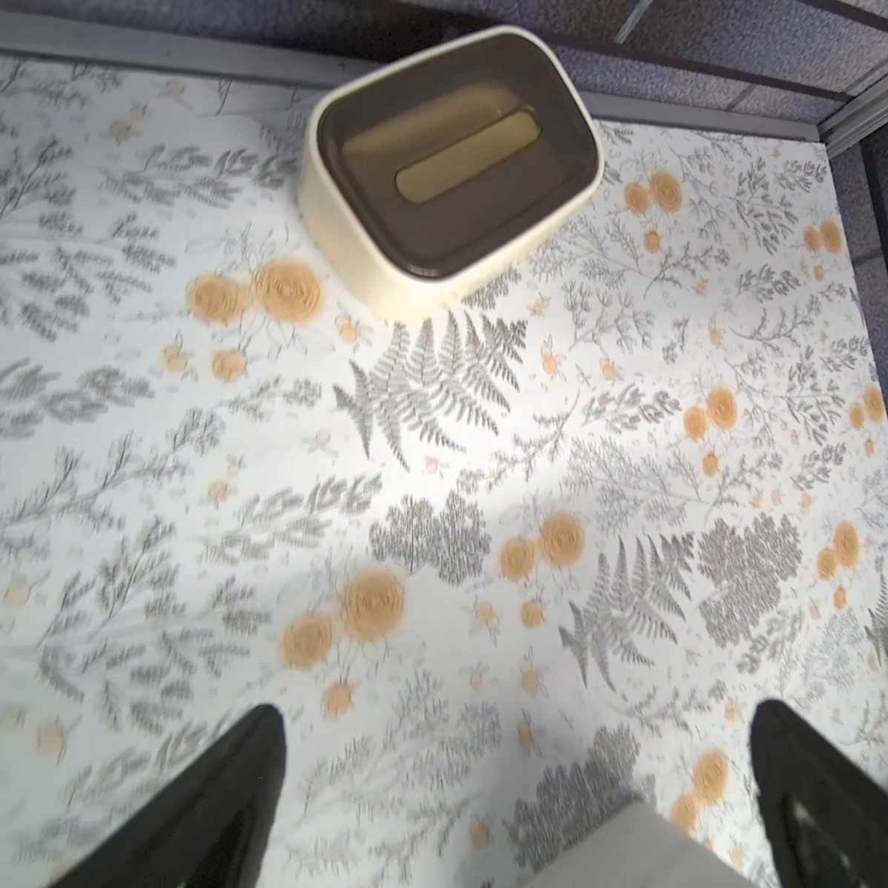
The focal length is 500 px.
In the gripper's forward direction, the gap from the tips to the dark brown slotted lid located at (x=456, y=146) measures 11.5 in.
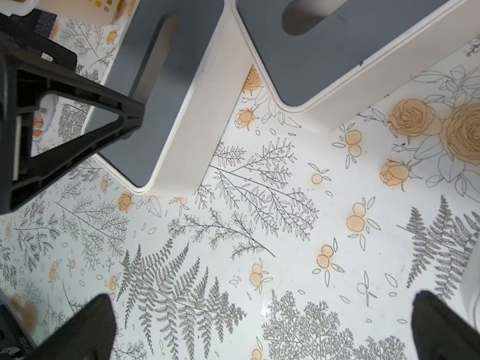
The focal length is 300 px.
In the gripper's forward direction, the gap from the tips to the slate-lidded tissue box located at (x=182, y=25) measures 8.8 in.
